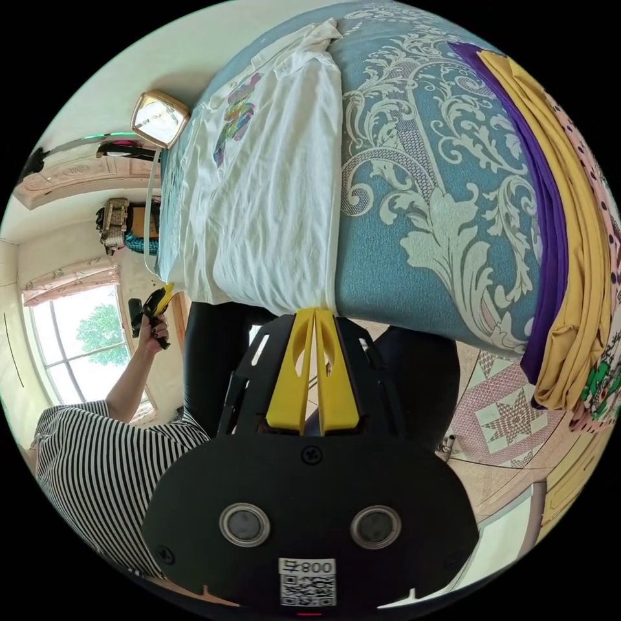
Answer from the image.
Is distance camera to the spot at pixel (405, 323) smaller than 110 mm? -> no
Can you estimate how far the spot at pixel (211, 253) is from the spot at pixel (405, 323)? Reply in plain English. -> Somewhere around 354 mm.
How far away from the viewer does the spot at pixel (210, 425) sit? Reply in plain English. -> Maybe 307 mm.
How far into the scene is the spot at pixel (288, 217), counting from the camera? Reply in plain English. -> Depth: 182 mm.
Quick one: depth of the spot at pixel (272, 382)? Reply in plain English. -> The spot at pixel (272, 382) sits about 72 mm away.
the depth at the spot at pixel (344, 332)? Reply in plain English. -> It's roughly 97 mm from the lens.
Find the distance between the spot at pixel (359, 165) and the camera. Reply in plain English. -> Estimated at 127 mm.
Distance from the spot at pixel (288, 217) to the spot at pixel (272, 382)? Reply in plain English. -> About 175 mm.
